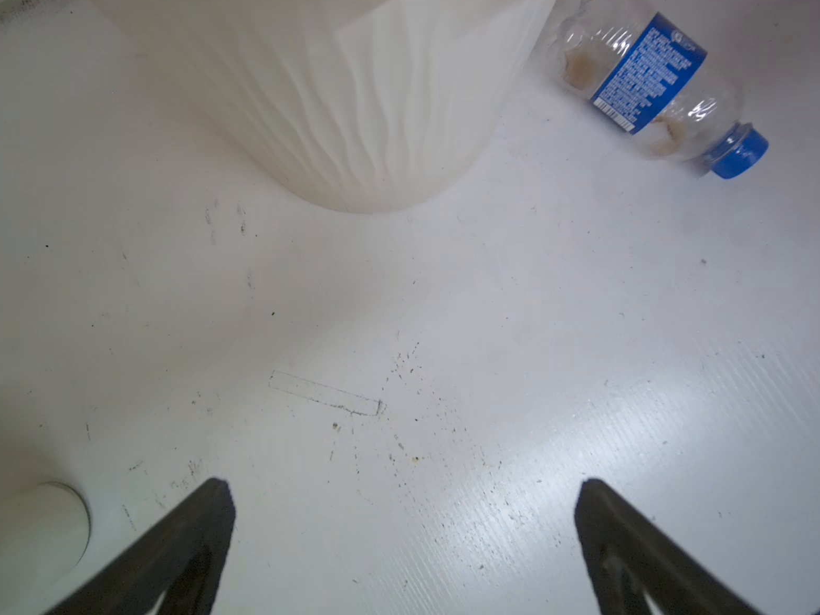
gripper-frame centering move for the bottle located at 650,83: right by 16 cm, up by 10 cm
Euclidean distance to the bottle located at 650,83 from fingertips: 27 cm
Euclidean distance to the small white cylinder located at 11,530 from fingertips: 28 cm
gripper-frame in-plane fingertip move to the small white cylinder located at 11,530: left by 24 cm, down by 12 cm
